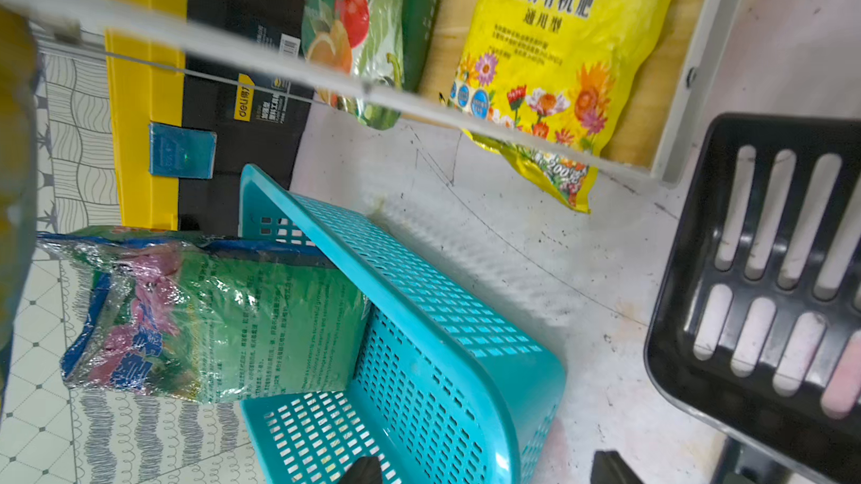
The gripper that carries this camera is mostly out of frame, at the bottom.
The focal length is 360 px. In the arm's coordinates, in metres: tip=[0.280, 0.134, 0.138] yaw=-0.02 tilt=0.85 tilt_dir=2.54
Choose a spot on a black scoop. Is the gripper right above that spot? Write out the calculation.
Black scoop: at (826, 300)
Spot straight below the gripper: (653, 366)
Offset right in the image: about 0.065 m
Offset up in the image: about 0.038 m
Image right, in the arm's axes = (cos(yaw), sin(yaw)) = (cos(-0.02), sin(-0.02)) = (1.000, -0.020)
Image up, in the arm's axes = (-sin(yaw), cos(yaw)) = (0.020, 1.000)
Move = offset right * image right + offset up * image up = 0.065 * (1.000, -0.020) + 0.038 * (0.020, 1.000) = (0.066, 0.037) m
Target = tip + move = (0.280, 0.134) + (0.066, 0.037) = (0.346, 0.171) m
Length of the move = sqrt(0.066^2 + 0.037^2) = 0.076 m
Lined up (within 0.02 m)? 0.076 >= 0.02, so no
